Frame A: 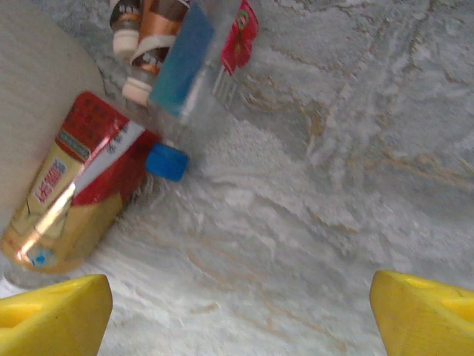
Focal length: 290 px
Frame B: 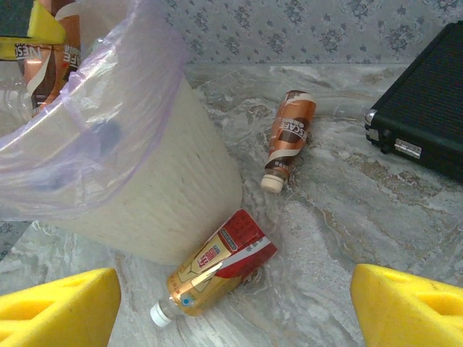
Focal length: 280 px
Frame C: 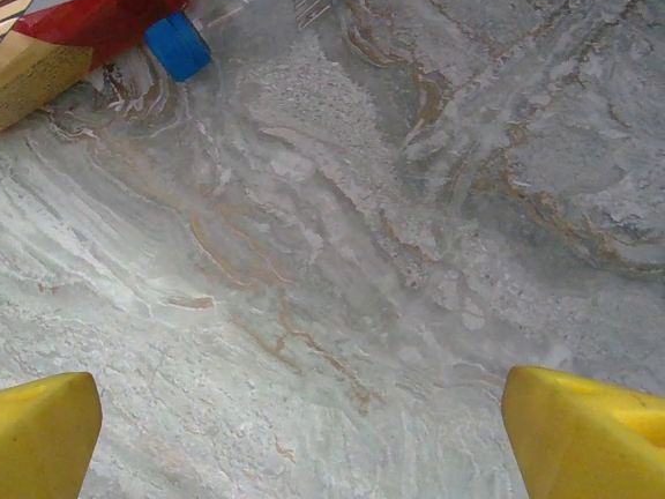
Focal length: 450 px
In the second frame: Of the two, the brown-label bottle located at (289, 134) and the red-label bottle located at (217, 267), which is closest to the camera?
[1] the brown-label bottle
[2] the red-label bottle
2
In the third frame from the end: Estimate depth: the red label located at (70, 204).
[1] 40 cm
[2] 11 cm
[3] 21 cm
3
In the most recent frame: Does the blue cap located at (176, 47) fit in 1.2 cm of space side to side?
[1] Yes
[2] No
2
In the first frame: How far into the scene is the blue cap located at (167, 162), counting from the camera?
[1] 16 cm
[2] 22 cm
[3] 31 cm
2
